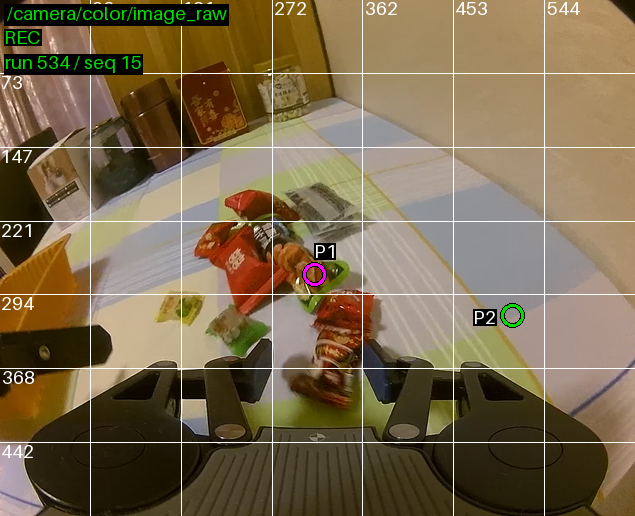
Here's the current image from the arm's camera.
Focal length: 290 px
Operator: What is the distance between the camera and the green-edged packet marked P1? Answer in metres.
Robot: 0.205
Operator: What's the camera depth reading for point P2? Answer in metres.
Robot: 0.161
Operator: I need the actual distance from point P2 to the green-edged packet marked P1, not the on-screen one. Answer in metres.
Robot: 0.139
